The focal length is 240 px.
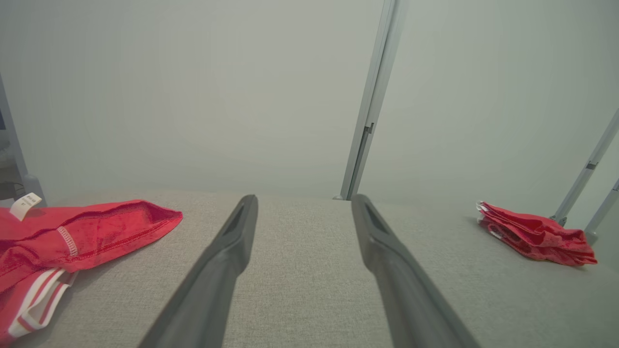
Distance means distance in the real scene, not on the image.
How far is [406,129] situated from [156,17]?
0.77 m

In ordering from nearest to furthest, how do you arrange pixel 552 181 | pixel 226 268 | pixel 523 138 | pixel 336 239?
pixel 226 268
pixel 336 239
pixel 523 138
pixel 552 181

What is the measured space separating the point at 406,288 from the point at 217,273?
5.2 cm

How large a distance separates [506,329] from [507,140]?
840 millimetres

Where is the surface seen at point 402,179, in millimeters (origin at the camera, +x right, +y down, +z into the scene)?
(339, 37, 864)

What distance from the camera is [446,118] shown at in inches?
31.32

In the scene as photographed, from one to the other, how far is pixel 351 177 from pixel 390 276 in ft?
2.52

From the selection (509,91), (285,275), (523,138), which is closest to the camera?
(285,275)

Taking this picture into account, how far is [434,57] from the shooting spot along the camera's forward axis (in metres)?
0.71

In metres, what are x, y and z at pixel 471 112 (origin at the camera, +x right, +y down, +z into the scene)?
(0.553, -0.193, 0.800)

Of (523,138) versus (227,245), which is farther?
(523,138)

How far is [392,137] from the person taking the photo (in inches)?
31.37

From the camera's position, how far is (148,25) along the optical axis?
21.97 inches

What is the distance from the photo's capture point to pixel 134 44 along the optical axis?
56.8 centimetres

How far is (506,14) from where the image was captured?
0.69 metres

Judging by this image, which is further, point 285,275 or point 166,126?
point 166,126

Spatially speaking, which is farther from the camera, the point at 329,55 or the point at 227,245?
the point at 329,55

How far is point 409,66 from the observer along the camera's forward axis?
71.5cm

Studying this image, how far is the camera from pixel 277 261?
306 mm

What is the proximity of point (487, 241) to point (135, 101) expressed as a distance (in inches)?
34.16

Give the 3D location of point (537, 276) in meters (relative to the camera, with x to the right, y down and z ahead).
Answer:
(0.360, 0.168, 0.357)

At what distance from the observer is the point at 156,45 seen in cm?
57.8

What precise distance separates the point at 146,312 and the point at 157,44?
612mm
